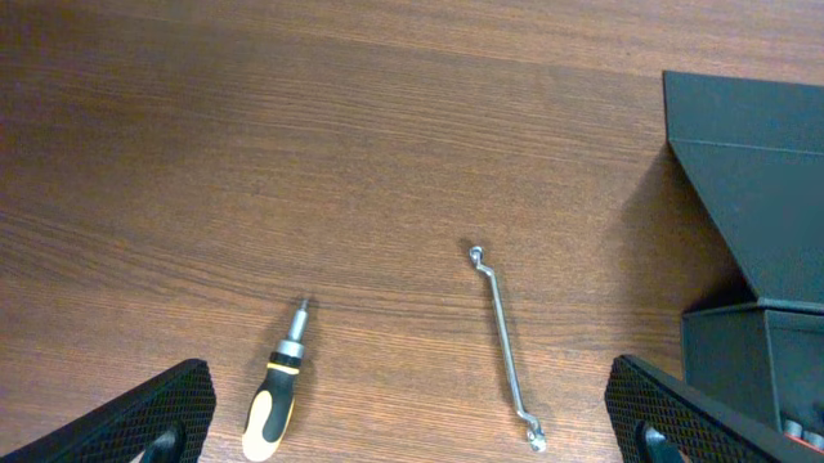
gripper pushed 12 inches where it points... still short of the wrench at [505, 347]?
No.
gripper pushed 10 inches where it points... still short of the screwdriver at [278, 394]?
No.
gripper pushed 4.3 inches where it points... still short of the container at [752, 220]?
Yes.
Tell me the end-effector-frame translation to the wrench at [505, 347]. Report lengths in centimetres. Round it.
The TCP reaches the wrench at [505, 347] after a tool-frame translation of 7 centimetres to the right, 16 centimetres down and 19 centimetres forward.
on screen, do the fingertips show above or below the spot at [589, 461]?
In the frame, the fingertips are above the spot at [589, 461].
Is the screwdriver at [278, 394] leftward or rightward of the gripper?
Left, no doubt.
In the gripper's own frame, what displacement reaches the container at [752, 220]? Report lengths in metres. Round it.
Move 0.27 metres to the right, 0.06 metres down and 0.23 metres forward.
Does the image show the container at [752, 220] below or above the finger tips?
In the image, the container at [752, 220] is above the finger tips.
